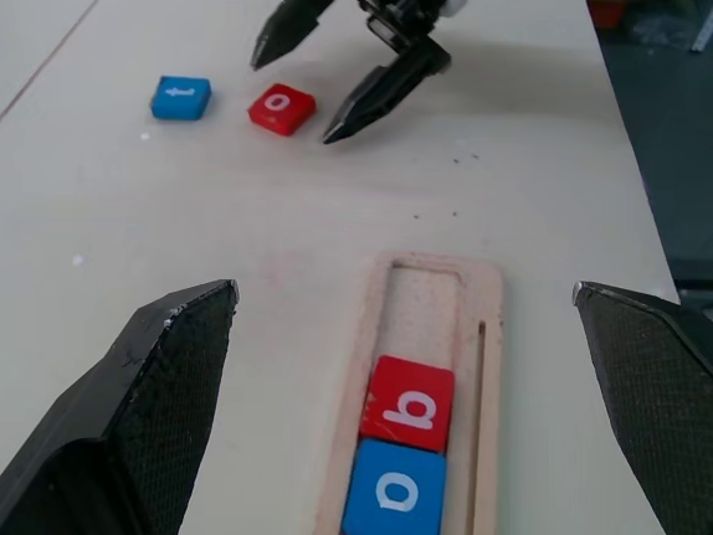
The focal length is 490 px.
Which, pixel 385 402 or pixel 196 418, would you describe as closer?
pixel 196 418

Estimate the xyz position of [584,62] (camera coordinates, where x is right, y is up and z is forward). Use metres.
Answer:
(0.148, 0.134, 0.314)

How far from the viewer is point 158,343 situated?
0.070 metres

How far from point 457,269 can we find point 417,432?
7.8 cm

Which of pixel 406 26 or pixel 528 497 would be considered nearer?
pixel 528 497

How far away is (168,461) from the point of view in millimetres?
71

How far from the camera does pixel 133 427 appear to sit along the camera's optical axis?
0.063 meters

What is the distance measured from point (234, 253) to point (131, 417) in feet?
0.584

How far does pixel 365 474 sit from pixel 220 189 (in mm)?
164

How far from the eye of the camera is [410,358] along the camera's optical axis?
200 mm

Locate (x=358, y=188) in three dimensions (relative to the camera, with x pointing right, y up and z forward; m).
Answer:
(0.001, 0.042, 0.257)

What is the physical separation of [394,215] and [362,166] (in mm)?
38

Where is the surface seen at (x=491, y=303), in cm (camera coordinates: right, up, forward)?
(5.8, -1.5, 21.1)

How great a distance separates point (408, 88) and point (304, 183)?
7.8 cm

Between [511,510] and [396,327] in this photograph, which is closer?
[511,510]

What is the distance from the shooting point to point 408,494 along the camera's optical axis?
0.538 ft

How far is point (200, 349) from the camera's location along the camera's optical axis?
0.082 meters

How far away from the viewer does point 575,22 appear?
0.343 m

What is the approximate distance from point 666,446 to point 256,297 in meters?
0.175

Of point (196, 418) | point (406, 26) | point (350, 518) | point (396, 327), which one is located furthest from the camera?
point (406, 26)

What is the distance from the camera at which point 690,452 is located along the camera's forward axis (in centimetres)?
6.8

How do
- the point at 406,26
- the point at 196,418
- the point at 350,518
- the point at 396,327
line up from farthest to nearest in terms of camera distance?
1. the point at 406,26
2. the point at 396,327
3. the point at 350,518
4. the point at 196,418

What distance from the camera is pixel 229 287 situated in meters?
0.096
